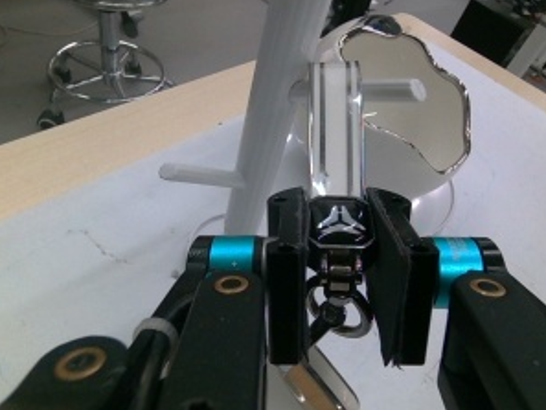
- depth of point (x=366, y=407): 21.5 centimetres.
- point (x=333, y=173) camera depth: 11.1 centimetres.
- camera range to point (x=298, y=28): 13.2 centimetres.
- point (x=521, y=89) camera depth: 58.2 centimetres.
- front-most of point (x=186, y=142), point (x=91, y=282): Point (x=91, y=282).
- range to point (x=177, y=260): 24.9 centimetres.
